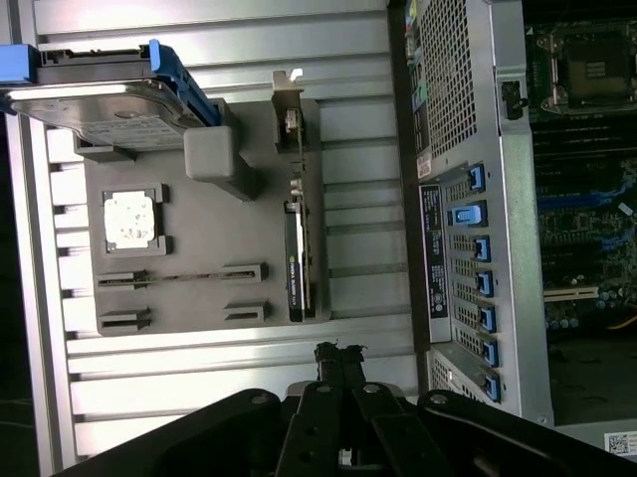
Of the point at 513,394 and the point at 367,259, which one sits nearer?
the point at 513,394

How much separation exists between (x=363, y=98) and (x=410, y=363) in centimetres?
25.3

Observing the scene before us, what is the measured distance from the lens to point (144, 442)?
8.1 cm

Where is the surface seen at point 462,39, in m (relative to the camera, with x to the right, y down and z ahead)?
(0.087, -0.123, 0.234)

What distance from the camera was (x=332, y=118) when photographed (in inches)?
14.45

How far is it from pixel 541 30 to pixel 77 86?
1.222ft

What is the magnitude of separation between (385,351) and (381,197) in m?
0.146

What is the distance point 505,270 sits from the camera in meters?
0.206

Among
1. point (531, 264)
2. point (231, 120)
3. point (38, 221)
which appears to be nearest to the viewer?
point (531, 264)

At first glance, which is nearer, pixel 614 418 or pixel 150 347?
pixel 614 418

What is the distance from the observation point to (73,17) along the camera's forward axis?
0.367 m

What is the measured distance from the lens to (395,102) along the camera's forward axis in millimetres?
350

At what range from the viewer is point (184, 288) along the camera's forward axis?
36.3 cm

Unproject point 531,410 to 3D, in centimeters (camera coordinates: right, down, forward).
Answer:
(11.2, 8.7, 20.2)

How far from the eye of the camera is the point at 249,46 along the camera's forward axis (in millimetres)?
366

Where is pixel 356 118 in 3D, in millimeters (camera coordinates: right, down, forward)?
(37, -117, 367)

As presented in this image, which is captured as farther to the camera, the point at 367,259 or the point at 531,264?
the point at 367,259

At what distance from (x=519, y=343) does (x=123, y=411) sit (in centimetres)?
35.8

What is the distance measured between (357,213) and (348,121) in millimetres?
86

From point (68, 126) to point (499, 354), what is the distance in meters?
0.317

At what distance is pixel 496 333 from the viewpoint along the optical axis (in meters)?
0.222

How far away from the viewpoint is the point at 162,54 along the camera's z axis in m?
0.202

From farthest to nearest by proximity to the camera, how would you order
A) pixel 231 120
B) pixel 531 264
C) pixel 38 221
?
1. pixel 38 221
2. pixel 231 120
3. pixel 531 264
